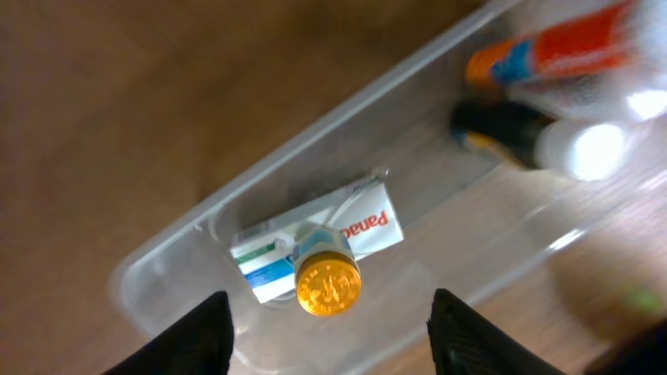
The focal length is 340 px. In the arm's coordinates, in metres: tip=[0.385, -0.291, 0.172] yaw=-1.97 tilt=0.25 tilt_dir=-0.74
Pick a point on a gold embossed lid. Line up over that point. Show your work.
Gold embossed lid: at (327, 275)
Spot straight below the gripper: (314, 180)
Error right in the image ~ 0.005 m
Error up in the image ~ -0.041 m
Image right, in the arm's axes = (cos(yaw), sin(yaw)) = (cos(-1.97), sin(-1.97)) = (-0.389, -0.921)
Image up, in the arm's axes = (-sin(yaw), cos(yaw)) = (0.921, -0.389)
Move = error right * image right + error up * image up = 0.005 * (-0.389, -0.921) + (-0.041) * (0.921, -0.389) = (-0.040, 0.011) m
New position = tip + move = (0.385, -0.291) + (-0.040, 0.011) = (0.345, -0.280) m
Distance to move = sqrt((-0.040)**2 + 0.011**2) = 0.041 m
Lined up to begin with (within 0.02 m)? 0.041 >= 0.02, so no
